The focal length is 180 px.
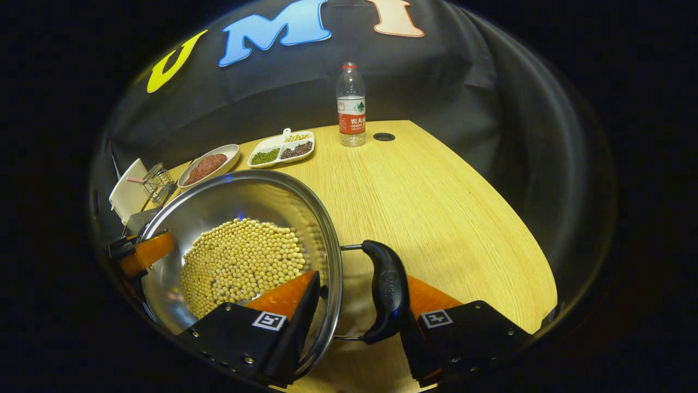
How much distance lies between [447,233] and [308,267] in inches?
6.53

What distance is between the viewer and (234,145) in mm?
406

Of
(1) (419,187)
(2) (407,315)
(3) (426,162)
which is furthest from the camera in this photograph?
(3) (426,162)

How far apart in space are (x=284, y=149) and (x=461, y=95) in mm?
583

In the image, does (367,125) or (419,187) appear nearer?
(419,187)

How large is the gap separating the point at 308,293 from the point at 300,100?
1.707 feet

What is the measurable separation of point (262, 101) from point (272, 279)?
516 millimetres

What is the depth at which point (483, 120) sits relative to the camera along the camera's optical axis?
15.96 inches

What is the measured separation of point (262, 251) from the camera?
0.576 ft

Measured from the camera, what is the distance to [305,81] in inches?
14.44

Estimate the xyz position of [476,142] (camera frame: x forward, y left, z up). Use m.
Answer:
(0.471, -0.456, 0.236)

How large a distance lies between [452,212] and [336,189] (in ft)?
0.574

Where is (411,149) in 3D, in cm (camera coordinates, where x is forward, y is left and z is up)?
(34.8, -13.5, 12.6)

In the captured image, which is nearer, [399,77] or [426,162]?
[426,162]

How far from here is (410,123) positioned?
48.9cm

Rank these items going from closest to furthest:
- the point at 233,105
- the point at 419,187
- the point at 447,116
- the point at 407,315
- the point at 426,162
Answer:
the point at 407,315
the point at 419,187
the point at 426,162
the point at 233,105
the point at 447,116

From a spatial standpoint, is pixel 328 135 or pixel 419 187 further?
pixel 328 135

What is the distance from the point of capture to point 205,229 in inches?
7.59

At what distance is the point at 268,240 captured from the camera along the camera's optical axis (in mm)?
186

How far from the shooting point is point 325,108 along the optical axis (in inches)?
17.60

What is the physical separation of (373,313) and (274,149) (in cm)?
41.2

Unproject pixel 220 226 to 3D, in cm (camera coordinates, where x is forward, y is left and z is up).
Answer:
(19.9, 18.7, -4.3)

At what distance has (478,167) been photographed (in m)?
0.522
